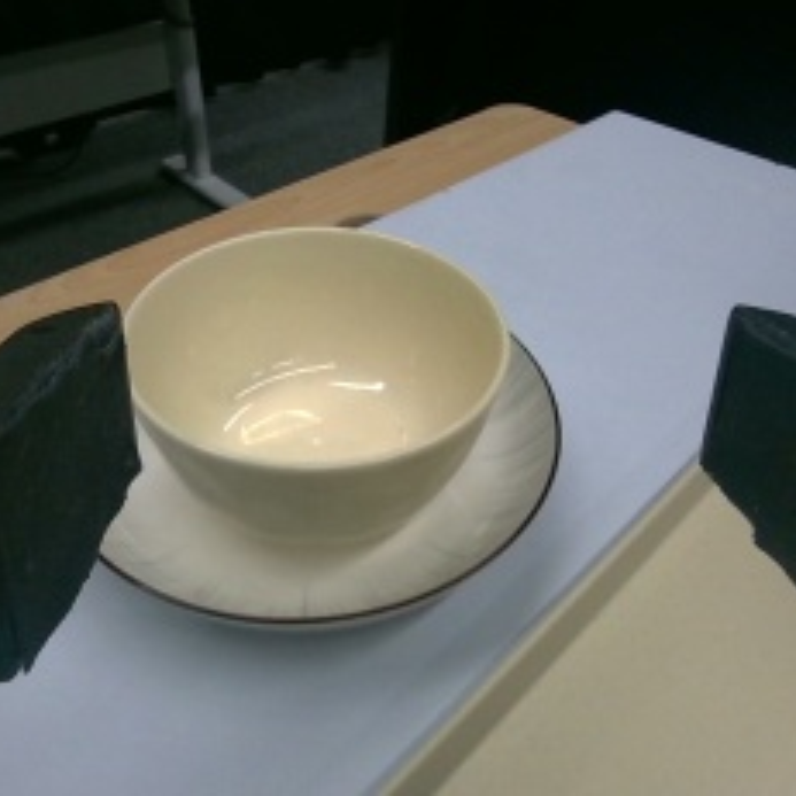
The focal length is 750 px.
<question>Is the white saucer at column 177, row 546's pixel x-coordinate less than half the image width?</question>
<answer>Yes</answer>
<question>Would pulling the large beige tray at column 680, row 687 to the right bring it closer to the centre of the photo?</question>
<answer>No</answer>
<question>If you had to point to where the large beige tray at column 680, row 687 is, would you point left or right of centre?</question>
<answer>Right</answer>
